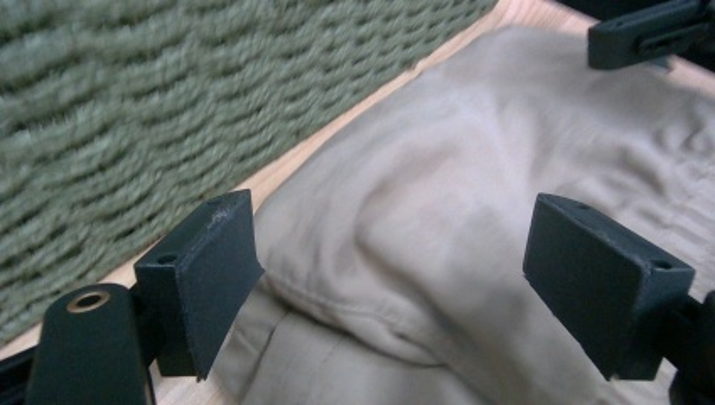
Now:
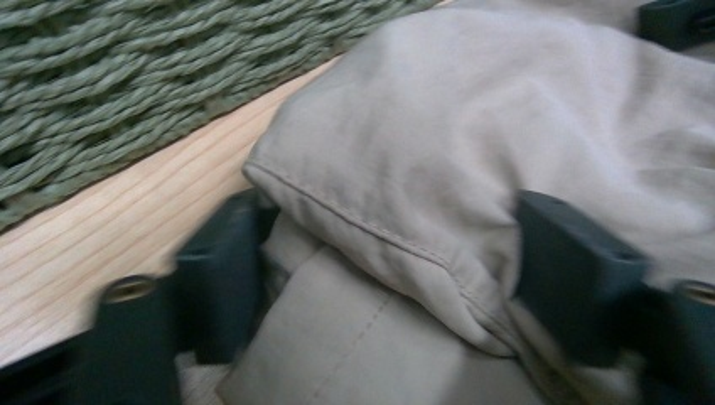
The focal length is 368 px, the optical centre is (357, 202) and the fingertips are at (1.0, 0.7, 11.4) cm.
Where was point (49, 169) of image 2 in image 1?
[90, 262]
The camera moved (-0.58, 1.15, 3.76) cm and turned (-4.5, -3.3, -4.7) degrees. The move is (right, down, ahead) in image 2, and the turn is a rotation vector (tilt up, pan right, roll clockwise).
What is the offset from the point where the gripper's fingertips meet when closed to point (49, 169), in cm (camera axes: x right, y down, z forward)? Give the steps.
Same point in image 1: (90, 262)
Lens distortion: small
Corrected for the turn = (90, 262) rotated by (4.5, 3.3, 4.7) degrees = (120, 211)
Disparity in x = 120 - 49 = 71 px
Pixels from centre = 120 - 357 = -237 px
Depth = (focal length * move right - pixels from centre * move ahead) / disparity = (368 * (-0.58) - (-237) * 3.76) / 71 = (-213.44 - (-891.12)) / 71 = 677.68 / 71 = 9.5 cm
Right of the camera = (x - centre x) * depth / focal length = (49 - 357) * 9.5 / 368 = -8.0 cm
Down from the camera = (y - centre y) * depth / focal length = (169 - 202) * 9.5 / 368 = -0.9 cm
From the fingertips = (right, down, depth) - fingertips = (-8.0, -0.9, 9.5) - (1.0, 0.7, 11.4) = (-9.0, -1.6, -1.9) cm
Between the fingers? no
